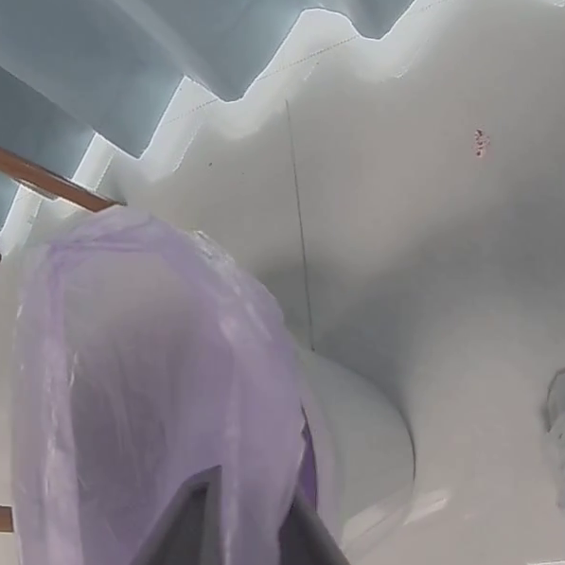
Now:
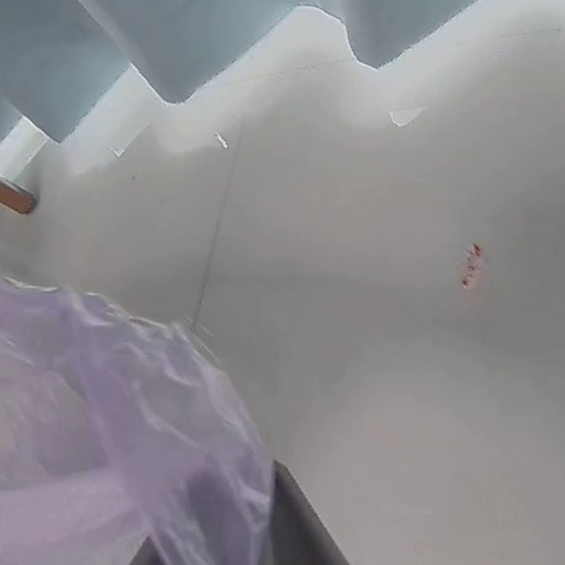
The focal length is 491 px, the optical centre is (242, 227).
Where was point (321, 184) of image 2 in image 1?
[359, 128]
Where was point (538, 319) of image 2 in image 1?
[533, 165]
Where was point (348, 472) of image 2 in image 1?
[446, 297]
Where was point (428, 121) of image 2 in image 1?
[421, 67]
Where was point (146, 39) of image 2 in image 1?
[207, 52]
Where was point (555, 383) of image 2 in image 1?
[556, 198]
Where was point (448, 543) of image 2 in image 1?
[526, 315]
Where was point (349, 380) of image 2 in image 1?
[425, 241]
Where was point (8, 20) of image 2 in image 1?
[86, 64]
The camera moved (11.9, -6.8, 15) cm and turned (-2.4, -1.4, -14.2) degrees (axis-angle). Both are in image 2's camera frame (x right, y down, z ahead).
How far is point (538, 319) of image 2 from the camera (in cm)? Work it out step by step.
Same point in image 1: (533, 165)
Lens distortion: too large to triangulate
Depth by eye ≈ 29.8 cm
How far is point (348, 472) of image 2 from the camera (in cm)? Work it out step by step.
Same point in image 1: (446, 297)
Lens distortion: too large to triangulate
Depth by eye ≈ 30.7 cm
